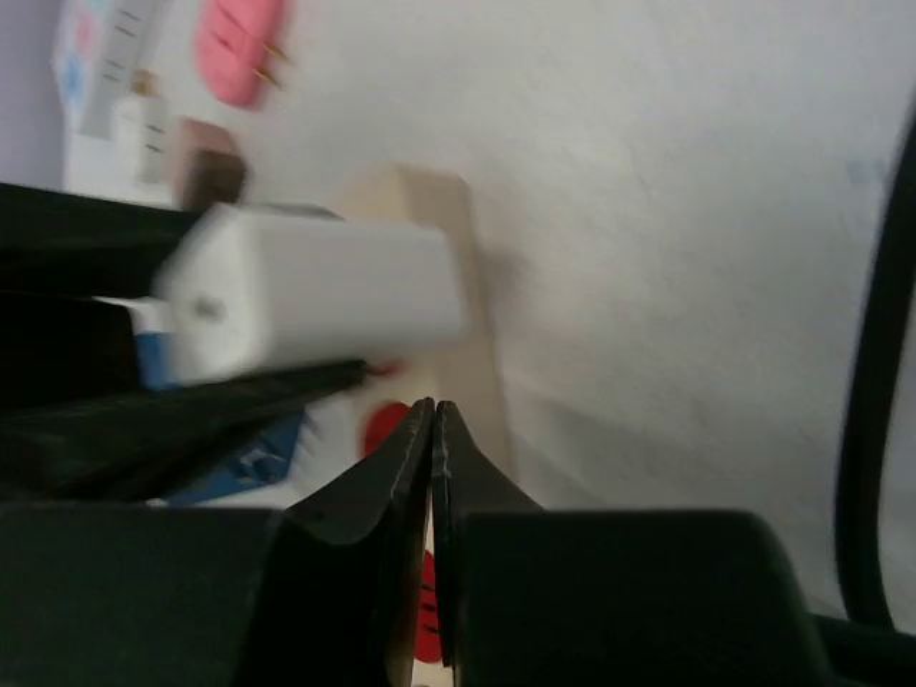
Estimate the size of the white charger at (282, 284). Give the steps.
Actual span ~ 7.2 cm
Endpoints: (163, 300), (454, 262)
Apparent span = sqrt((454 - 163)**2 + (300 - 262)**2) = 293 px
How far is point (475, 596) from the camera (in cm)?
3.1
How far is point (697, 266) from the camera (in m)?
0.138
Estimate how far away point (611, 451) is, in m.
0.157
